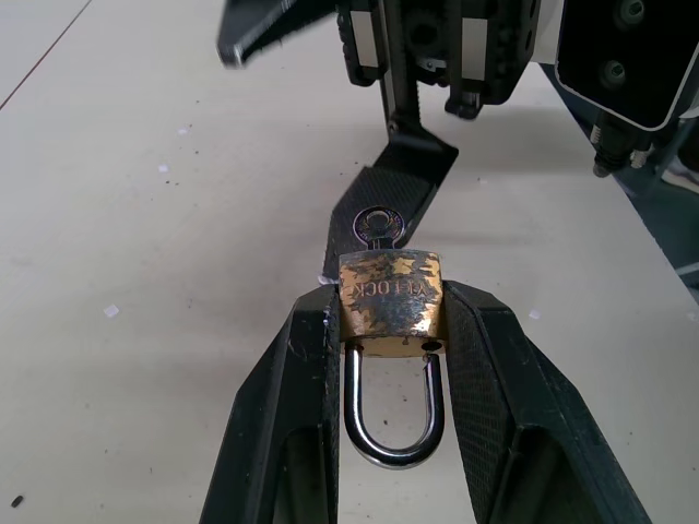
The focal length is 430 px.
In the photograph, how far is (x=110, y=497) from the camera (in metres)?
0.133

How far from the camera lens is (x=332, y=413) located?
0.067m

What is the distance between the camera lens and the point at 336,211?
12.7 centimetres

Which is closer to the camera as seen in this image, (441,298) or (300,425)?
(300,425)

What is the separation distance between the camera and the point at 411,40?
0.414 feet

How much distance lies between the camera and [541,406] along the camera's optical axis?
0.198ft

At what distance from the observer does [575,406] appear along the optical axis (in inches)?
2.41

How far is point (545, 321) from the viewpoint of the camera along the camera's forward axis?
7.67 inches

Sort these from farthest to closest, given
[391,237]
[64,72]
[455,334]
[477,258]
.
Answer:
1. [64,72]
2. [477,258]
3. [391,237]
4. [455,334]

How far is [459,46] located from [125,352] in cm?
15.7

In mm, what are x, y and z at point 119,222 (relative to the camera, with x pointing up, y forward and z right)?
(20, 203, -109)

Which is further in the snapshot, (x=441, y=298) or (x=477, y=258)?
(x=477, y=258)

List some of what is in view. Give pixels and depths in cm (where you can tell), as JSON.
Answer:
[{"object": "brass padlock", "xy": [392, 293], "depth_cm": 9.3}, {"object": "key", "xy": [377, 226], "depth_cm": 11.2}, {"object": "silvery shackle", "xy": [393, 419]}]

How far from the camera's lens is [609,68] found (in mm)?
118

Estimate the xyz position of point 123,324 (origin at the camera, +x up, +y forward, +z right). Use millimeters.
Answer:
(-24, 171, -90)

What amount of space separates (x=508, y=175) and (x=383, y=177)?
151mm

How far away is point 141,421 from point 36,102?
8.37 inches

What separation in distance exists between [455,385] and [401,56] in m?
0.098
